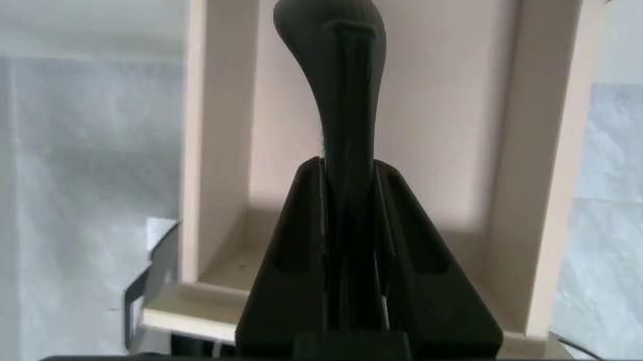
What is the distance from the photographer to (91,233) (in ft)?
3.245

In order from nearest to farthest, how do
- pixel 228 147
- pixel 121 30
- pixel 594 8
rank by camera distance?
1. pixel 594 8
2. pixel 228 147
3. pixel 121 30

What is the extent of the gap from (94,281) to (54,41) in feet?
2.283

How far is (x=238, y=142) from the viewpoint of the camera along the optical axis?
42.6 cm

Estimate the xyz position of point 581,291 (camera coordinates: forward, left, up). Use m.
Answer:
(0.773, -0.602, -0.257)

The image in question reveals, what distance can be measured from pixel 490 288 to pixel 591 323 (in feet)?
2.010

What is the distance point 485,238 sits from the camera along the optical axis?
0.431 metres

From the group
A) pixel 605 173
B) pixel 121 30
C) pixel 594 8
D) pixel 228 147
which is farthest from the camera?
pixel 605 173

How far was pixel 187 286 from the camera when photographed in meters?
0.354

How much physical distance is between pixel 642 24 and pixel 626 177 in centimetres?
44.5

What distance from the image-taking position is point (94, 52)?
728 mm

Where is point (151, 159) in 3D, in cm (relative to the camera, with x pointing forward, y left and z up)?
(93.4, 47.2, 5.8)

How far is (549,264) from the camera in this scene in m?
0.292

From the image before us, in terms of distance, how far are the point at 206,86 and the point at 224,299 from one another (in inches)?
8.56

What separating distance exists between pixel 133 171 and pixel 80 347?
0.599m

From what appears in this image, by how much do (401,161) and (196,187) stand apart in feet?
0.844

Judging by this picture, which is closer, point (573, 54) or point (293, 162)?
point (573, 54)

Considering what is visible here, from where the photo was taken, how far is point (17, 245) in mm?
1020

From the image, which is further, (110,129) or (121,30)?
(110,129)

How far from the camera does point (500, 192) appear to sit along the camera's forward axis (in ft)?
1.315

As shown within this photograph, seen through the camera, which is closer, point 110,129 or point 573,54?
point 573,54

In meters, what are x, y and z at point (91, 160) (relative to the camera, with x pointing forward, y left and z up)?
(0.964, 0.661, 0.057)

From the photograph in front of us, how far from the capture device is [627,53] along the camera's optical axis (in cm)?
55.1
